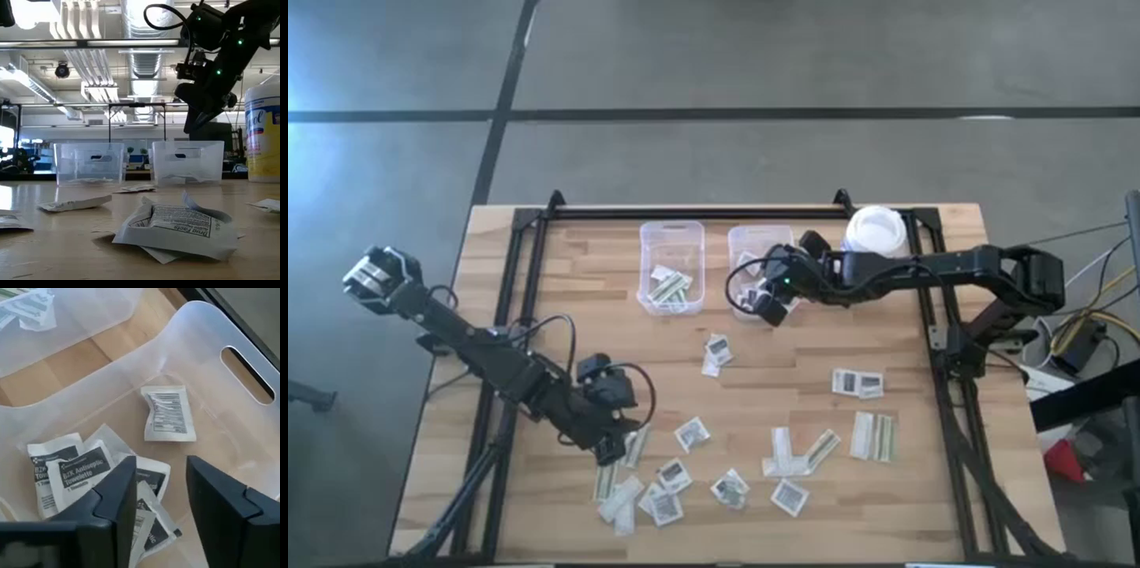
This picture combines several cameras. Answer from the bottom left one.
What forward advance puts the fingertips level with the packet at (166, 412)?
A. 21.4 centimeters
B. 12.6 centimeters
B.
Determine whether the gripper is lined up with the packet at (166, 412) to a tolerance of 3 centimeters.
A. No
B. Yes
B.
